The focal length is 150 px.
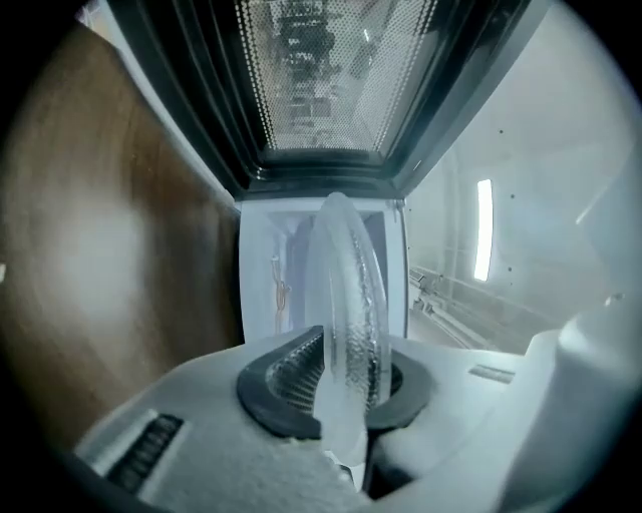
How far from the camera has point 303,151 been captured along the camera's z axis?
15.2 centimetres

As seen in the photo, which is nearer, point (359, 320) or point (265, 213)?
point (359, 320)

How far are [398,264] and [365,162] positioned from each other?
0.143m

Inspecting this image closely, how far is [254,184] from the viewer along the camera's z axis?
6.26 inches

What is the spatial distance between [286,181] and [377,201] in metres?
0.128

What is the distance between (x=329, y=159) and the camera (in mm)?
161

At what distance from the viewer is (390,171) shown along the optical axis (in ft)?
0.576

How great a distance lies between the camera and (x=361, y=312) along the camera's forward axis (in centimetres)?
9.1

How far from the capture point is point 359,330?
8.8 cm

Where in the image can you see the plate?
[346,302]

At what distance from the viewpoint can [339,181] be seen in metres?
0.181

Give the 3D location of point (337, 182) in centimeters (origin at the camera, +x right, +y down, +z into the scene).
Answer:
(1.5, -9.1, 18.1)

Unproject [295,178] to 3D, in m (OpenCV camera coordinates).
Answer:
(-0.036, -0.090, 0.168)

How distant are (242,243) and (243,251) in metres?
0.011

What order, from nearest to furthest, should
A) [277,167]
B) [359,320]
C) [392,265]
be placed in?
[359,320], [277,167], [392,265]

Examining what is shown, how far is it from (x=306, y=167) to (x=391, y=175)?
0.367 ft

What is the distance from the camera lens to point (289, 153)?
151 mm

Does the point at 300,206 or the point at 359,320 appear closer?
the point at 359,320
